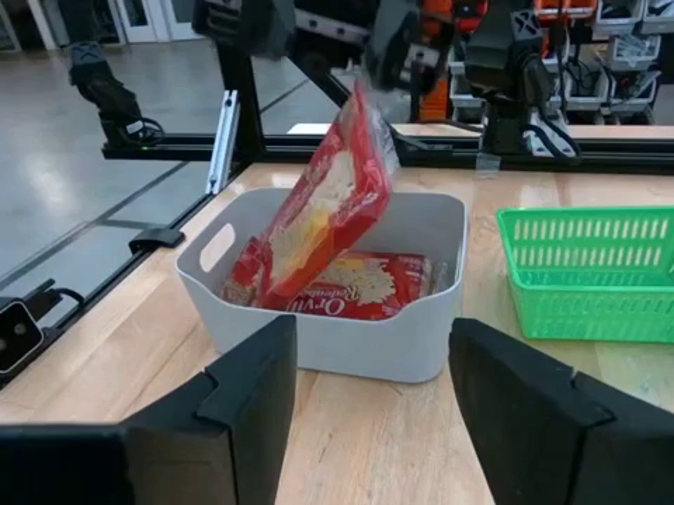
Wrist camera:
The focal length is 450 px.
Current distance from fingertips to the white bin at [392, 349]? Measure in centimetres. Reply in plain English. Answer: 19.0 cm away.
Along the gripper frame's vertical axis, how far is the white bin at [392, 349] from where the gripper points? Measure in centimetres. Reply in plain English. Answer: Shift 10.4 cm down.
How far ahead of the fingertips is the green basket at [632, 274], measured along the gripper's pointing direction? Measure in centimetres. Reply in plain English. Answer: Looks like 25.1 cm.
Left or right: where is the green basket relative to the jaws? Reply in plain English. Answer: The answer is right.
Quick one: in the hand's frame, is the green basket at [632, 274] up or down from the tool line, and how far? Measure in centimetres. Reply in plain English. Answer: Move 9.1 cm down.
